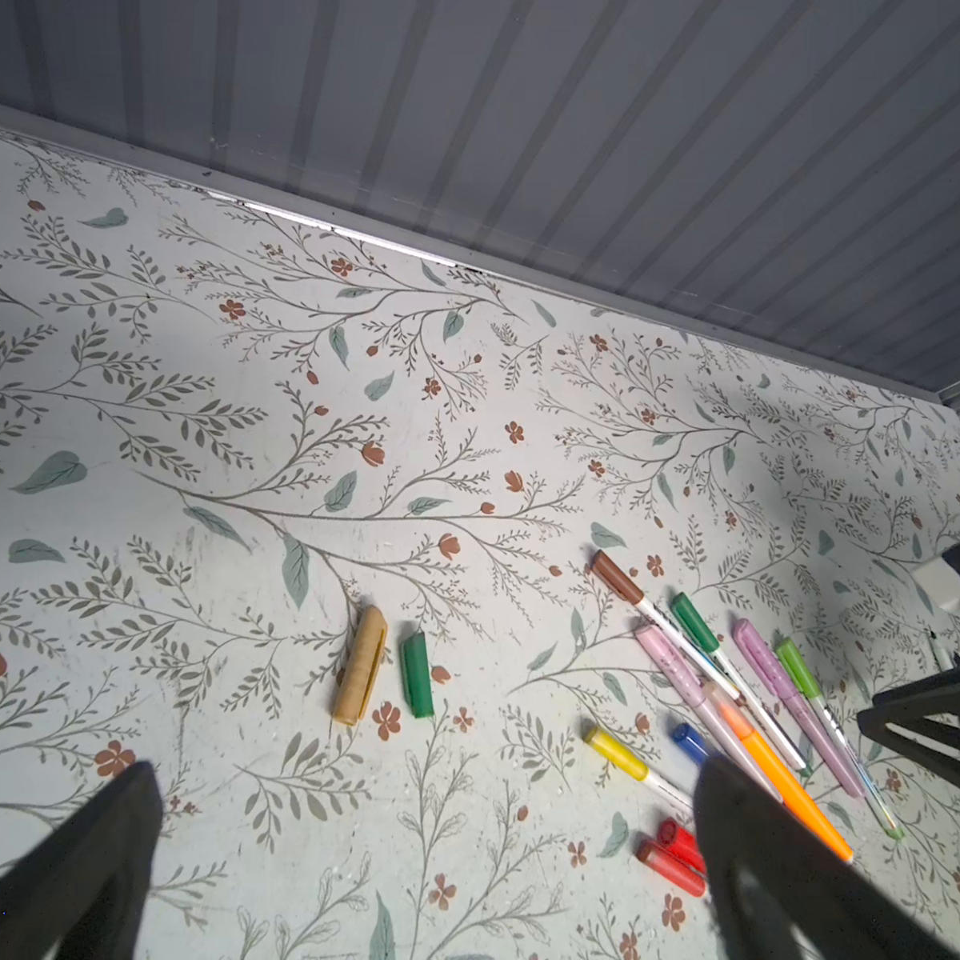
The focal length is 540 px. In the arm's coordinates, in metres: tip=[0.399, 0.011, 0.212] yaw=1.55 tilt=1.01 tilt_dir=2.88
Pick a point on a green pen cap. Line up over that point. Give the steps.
Green pen cap: at (415, 651)
Going straight down, the gripper lands at: (269, 795)
Gap right in the picture ≈ 0.071 m
Gap up in the picture ≈ 0.065 m
Picture right, in the arm's axes = (cos(yaw), sin(yaw)) = (cos(1.55), sin(1.55)) = (0.021, 1.000)
Picture up, in the arm's axes = (-sin(yaw), cos(yaw)) = (-1.000, 0.021)
Move = gap right · picture right + gap up · picture up = 0.071 · (0.021, 1.000) + 0.065 · (-1.000, 0.021) = (-0.064, 0.072) m
New position = tip + move = (0.399, 0.011) + (-0.064, 0.072) = (0.335, 0.083) m
Length of the move = √((-0.064)² + 0.072²) = 0.096 m
Lined up before the move (within 0.02 m)? 0.096 ≥ 0.02, so no
